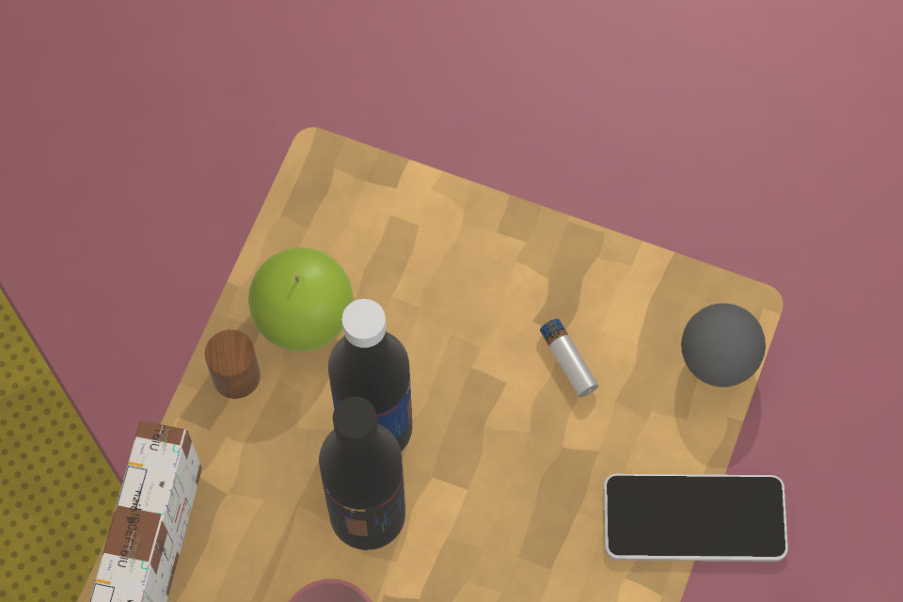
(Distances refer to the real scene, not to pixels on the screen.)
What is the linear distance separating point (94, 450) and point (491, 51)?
1041 mm

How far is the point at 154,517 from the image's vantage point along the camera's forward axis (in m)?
1.450

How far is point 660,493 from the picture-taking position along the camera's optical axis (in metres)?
1.551

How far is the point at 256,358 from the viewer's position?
1.564 metres

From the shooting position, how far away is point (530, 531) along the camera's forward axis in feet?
5.075

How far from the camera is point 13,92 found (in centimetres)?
169.5

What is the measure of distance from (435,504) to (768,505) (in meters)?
0.261

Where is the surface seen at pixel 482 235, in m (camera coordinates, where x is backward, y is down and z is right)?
(-1.644, -0.054, 0.025)

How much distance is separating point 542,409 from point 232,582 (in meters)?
0.281

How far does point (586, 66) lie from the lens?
1706mm

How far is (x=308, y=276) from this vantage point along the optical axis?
5.075 ft

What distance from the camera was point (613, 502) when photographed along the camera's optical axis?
1548 mm

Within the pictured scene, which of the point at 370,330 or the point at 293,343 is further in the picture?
the point at 293,343

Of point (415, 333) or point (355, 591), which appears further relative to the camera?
point (415, 333)

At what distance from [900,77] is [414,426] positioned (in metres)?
0.525

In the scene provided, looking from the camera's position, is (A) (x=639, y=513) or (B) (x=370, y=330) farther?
(A) (x=639, y=513)

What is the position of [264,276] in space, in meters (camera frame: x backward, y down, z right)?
(-1.555, -0.020, -0.147)

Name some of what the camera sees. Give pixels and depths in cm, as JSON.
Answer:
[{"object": "battery", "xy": [569, 357], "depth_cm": 158.3}, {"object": "cylinder", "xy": [232, 364], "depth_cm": 154.2}]
